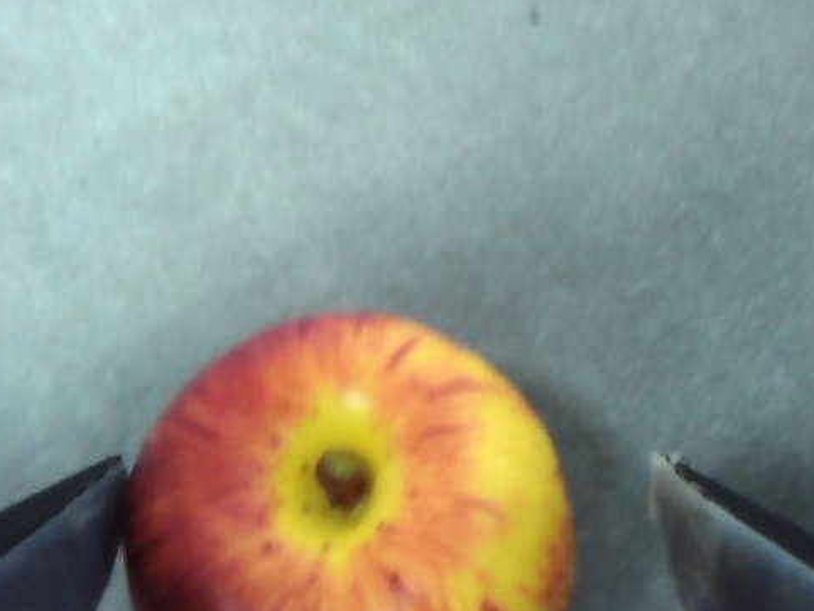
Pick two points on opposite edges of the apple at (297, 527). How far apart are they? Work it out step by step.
Real size ≈ 6.8 cm
Endpoints: (125, 541), (568, 506)
Size in the image = √((568 − 125)² + (541 − 506)²) = 444 px
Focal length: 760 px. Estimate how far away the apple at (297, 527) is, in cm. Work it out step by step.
Depth = focal length × real size ÷ size in the image = 760 × 6.8 ÷ 444 = 11.6 cm
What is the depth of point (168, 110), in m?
0.215
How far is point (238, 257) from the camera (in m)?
0.195
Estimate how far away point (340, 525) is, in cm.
11.0
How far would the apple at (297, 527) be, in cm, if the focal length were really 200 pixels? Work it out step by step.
Depth = focal length × real size ÷ size in the image = 200 × 6.8 ÷ 444 = 3.1 cm
